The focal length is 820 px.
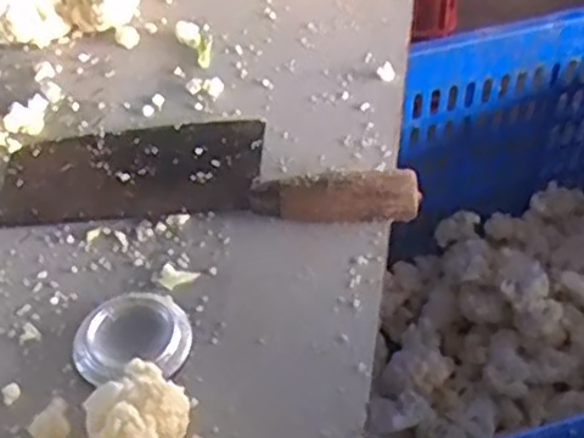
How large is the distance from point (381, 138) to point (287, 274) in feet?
0.424

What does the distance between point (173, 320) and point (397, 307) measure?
377 millimetres

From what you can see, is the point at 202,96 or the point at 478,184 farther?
the point at 478,184

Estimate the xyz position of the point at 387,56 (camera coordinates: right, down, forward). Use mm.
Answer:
(70, -119, 601)

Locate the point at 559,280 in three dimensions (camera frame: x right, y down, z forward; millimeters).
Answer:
(240, 55, 738)

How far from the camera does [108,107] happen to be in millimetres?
589

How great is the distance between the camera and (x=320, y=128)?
0.565m

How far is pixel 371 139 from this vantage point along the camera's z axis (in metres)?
0.555

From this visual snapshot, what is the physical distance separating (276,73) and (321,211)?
160mm

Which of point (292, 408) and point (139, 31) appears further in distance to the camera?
point (139, 31)

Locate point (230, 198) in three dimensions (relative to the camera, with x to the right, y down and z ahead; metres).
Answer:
(-0.038, -0.012, 0.505)

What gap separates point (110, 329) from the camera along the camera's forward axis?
447mm

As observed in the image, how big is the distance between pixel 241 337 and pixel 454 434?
0.290m

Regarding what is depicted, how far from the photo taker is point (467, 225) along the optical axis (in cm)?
81.8

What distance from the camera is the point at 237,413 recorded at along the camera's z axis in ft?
1.389

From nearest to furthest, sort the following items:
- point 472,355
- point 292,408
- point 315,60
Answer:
1. point 292,408
2. point 315,60
3. point 472,355

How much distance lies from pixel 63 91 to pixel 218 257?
0.660 ft

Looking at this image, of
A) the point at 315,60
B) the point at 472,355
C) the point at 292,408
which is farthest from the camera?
the point at 472,355

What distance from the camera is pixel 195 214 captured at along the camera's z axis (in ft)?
1.675

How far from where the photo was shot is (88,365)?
0.433 metres

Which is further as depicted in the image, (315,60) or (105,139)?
(315,60)

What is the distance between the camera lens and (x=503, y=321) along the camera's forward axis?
28.93 inches

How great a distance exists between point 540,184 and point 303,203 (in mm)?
410
